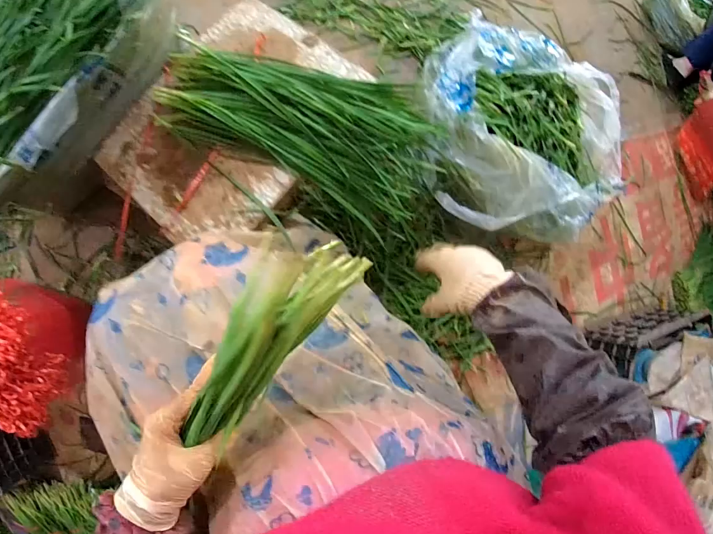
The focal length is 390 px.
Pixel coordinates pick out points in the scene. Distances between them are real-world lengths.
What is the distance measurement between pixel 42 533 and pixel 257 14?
4.516 ft

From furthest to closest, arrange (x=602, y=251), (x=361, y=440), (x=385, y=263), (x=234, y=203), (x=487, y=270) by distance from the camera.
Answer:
1. (x=602, y=251)
2. (x=385, y=263)
3. (x=234, y=203)
4. (x=487, y=270)
5. (x=361, y=440)

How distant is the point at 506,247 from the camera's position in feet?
3.137

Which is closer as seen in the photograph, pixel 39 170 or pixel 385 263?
pixel 39 170

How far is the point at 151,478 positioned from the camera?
244mm

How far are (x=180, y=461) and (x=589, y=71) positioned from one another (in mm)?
1087

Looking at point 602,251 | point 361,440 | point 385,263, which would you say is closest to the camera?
point 361,440

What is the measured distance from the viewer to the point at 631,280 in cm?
106.3

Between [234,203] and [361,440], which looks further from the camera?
[234,203]

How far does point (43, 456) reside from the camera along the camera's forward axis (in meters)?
0.735

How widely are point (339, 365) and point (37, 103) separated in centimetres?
49.6

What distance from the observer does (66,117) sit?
14.08 inches

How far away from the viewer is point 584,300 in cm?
101.1

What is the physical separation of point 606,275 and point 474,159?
688mm

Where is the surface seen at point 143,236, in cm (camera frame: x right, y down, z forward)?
(-50.5, -7.4, 83.1)

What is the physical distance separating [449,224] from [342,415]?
65.6 centimetres

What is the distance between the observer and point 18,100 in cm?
32.3

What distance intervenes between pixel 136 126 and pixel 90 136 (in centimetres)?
9.7

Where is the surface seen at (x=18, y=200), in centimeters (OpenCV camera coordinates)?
(-50.3, -10.4, 41.6)

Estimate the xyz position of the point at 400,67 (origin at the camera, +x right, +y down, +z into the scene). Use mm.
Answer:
(137, -512, 916)

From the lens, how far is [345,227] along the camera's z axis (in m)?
0.849

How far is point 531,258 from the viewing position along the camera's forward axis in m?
0.974
